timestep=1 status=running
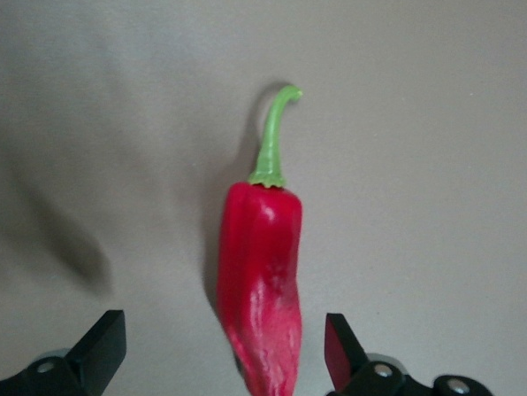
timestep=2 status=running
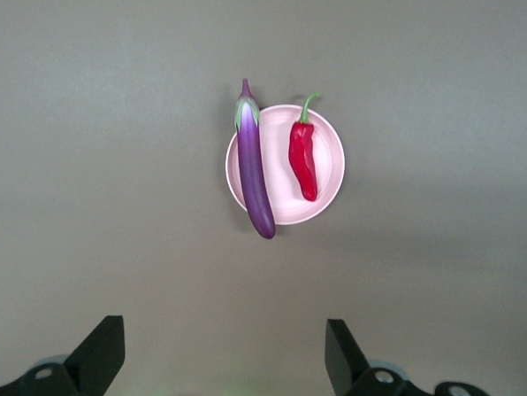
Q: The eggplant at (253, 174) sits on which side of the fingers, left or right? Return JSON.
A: {"answer": "right"}
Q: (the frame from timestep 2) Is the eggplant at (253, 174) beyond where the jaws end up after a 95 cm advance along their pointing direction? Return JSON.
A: {"answer": false}
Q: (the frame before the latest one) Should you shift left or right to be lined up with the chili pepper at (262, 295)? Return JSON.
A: {"answer": "right"}
